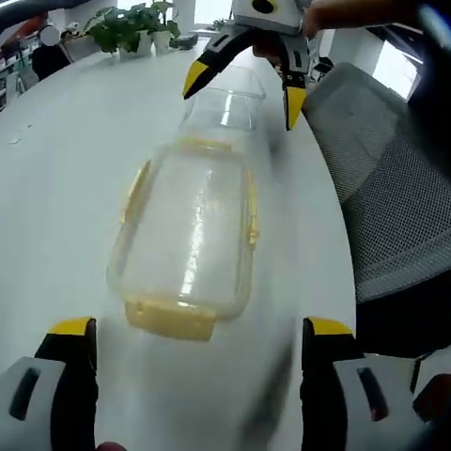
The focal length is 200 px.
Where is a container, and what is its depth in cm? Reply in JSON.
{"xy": [179, 268], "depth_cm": 15.4}
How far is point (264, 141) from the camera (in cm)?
25.3
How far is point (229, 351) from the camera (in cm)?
12.4
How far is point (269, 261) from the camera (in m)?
0.163
